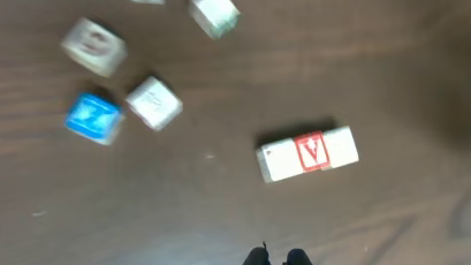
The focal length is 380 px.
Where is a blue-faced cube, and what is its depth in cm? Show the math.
Position in the image: (91, 116)
Opposite edges: (85, 136), (104, 98)
Size in the image = sqrt((104 - 85)**2 + (136 - 98)**2) = 42 px
Actual size ~ 3.5 cm
Distance from the camera = focal length * actual size / size in the image = 380 * 3.5 / 42 = 31.7 cm
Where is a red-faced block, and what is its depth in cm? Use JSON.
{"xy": [311, 152], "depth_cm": 35.0}
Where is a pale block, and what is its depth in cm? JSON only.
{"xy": [278, 161], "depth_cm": 34.0}
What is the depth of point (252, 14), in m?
0.39
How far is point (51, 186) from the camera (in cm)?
31.3
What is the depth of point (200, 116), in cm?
35.8
